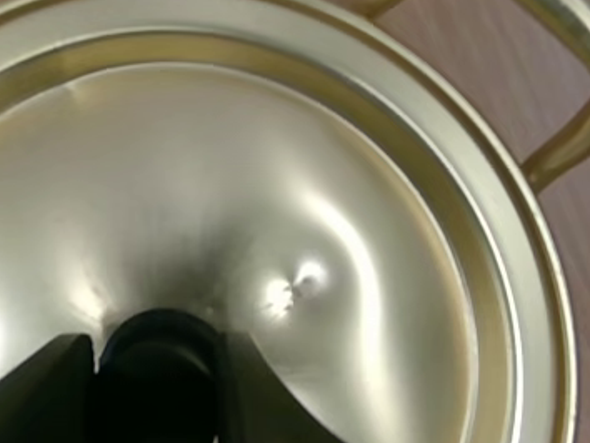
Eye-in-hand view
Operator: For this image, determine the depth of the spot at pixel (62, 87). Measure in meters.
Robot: around 0.136 m
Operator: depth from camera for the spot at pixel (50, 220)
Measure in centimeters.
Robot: around 13.8 cm
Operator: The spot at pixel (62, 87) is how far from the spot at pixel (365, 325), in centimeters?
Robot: around 8.4 cm
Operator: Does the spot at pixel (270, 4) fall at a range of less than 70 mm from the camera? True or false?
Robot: false
